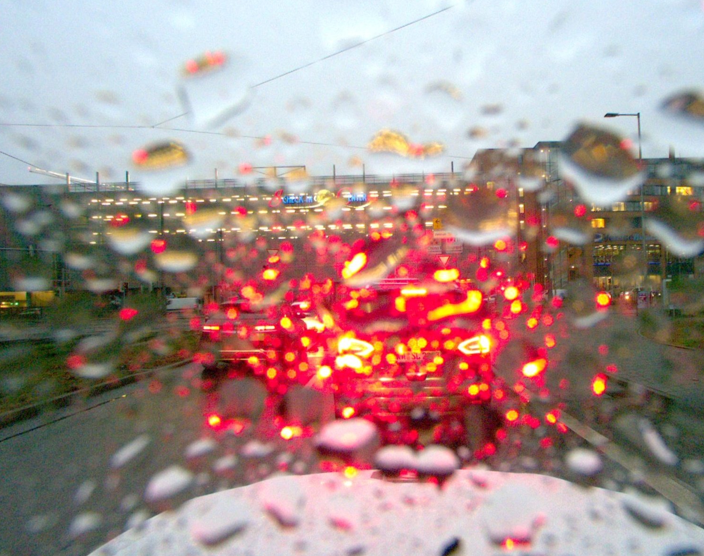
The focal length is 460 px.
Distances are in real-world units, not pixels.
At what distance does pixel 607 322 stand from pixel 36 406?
18.2 metres

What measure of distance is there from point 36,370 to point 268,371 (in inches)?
196

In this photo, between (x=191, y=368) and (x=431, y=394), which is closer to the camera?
(x=431, y=394)

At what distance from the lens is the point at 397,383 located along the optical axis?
15.4ft

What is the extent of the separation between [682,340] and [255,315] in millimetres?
10527

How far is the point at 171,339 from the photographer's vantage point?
18721 millimetres

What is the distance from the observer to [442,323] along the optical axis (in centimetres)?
473

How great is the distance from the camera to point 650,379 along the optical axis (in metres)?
7.03

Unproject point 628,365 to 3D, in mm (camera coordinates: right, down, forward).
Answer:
(5400, 1680, 8259)

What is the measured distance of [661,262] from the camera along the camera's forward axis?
15886 mm

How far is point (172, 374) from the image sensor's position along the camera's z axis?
10.1m

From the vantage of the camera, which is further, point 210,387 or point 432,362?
point 210,387

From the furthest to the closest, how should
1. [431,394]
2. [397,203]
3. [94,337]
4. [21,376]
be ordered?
[397,203]
[94,337]
[21,376]
[431,394]

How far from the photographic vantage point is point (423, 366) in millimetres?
4703

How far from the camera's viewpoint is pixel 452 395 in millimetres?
4653

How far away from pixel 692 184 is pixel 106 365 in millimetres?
18267

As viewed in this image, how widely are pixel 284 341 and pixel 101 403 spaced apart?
3.62 meters

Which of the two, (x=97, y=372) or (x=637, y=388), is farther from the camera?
(x=97, y=372)

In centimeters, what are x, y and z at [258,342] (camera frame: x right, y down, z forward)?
(-196, 141, 1022)

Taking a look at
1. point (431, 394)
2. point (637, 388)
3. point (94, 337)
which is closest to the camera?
point (431, 394)

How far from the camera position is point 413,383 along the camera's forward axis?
467 centimetres

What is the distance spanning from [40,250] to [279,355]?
35.0 m

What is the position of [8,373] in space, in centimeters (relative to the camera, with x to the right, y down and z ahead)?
(-688, 194, 1008)
